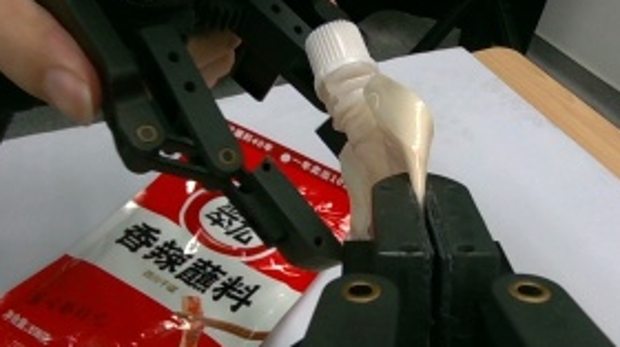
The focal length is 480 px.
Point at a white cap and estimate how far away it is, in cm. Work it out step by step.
Location: (337, 47)
Endpoints: (310, 59), (362, 40)
Size in the image = sqrt((362 - 310)^2 + (59 - 40)^2) = 55 px
True size ≈ 1.7 cm
Distance from the camera = focal length * true size / size in the image = 480 * 1.7 / 55 = 14.8 cm
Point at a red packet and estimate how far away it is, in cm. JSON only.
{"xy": [169, 290], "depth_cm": 30.2}
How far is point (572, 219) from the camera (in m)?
0.390
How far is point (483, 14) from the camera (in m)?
1.514
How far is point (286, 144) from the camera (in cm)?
42.9
